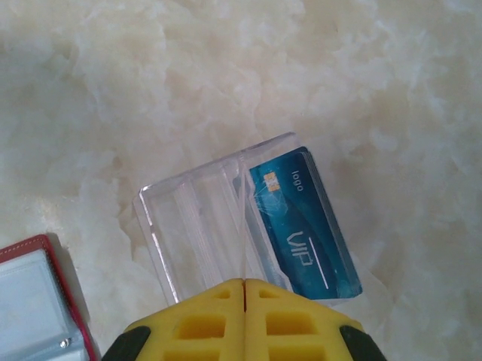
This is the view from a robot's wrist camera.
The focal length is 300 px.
The blue credit card at (294, 204) lies at roughly 172 mm from the camera.
The actual distance between the card holder at (42, 327) and the blue credit card at (294, 204) is close to 191 mm.
The longest visible dimension of the blue credit card at (294, 204) is 87 mm.
